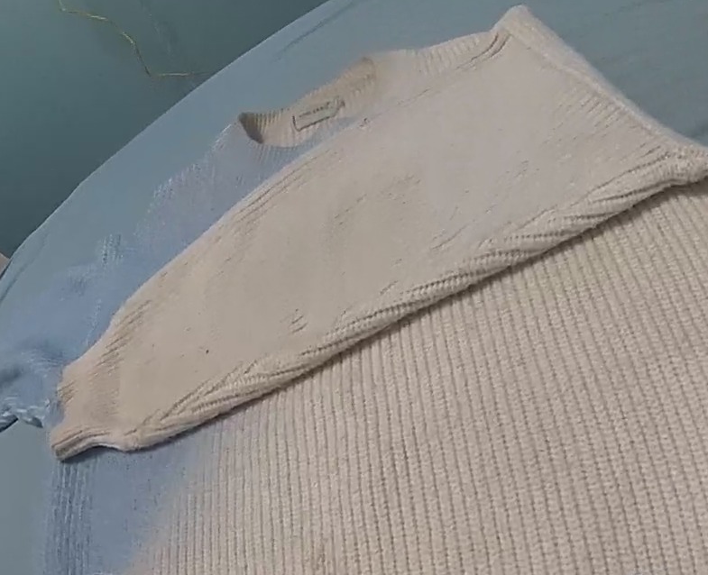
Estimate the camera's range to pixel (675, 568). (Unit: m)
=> 0.134 metres.
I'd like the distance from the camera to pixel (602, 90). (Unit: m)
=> 0.264 metres.
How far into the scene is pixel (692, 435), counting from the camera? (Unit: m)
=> 0.158 metres.
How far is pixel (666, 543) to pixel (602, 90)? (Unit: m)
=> 0.226 metres.
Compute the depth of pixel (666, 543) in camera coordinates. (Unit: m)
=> 0.141 metres.
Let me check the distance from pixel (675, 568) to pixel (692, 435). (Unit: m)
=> 0.046 metres.
